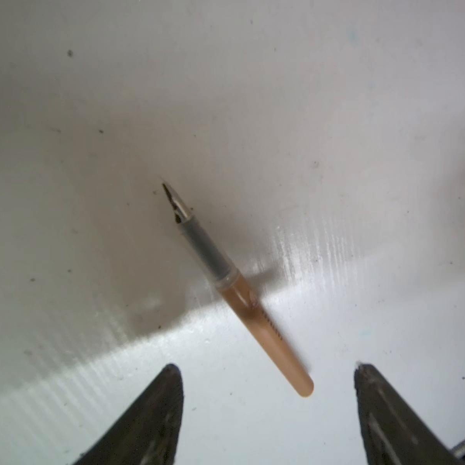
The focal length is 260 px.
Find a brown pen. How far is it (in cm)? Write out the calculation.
Position in the image: (239, 294)
Edge pixels: (224, 298), (246, 281)
Size in pixels = √((246 − 224)² + (298 − 281)²) = 28 px
True size ≈ 1.2 cm
Depth = focal length × true size ÷ size in pixels = 260 × 1.2 ÷ 28 = 11.1 cm
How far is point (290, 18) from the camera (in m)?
0.094
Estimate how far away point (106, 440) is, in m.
0.061
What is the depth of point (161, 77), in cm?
8.7
